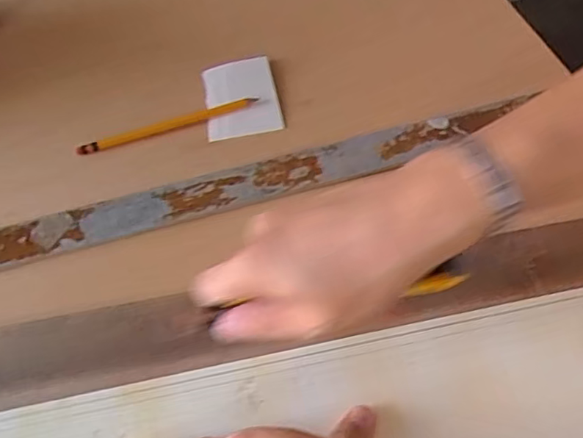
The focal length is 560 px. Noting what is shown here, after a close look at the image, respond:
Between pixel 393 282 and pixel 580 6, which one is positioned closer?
pixel 393 282

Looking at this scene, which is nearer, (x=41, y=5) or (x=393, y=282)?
(x=393, y=282)

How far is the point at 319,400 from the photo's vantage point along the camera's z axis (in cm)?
35.0

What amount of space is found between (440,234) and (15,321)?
30.6cm

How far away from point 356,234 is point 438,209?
3.9 centimetres

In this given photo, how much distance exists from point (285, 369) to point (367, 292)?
0.12 metres

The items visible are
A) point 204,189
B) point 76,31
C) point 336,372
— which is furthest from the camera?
point 76,31

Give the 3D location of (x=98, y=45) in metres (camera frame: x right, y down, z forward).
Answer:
(-0.196, -0.176, 0.571)

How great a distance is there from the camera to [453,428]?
0.34m

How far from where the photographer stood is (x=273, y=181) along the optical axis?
45.3cm

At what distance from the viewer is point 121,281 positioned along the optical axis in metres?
0.41

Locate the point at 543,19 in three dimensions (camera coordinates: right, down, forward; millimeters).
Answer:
(828, -655, 1850)

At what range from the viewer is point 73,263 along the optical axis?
422 millimetres

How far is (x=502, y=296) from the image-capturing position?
39.0 centimetres

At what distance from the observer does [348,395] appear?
1.152 feet

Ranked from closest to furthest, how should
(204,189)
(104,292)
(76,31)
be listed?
(104,292), (204,189), (76,31)

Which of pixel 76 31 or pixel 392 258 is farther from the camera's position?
pixel 76 31

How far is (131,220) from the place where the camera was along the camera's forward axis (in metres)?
0.44

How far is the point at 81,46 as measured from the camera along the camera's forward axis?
0.57 meters

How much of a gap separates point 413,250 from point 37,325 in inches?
10.96

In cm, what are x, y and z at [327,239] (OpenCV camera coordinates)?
(1.7, 1.0, 26.8)

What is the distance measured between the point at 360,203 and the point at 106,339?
21.8cm

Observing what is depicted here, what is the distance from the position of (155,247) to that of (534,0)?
1.83m
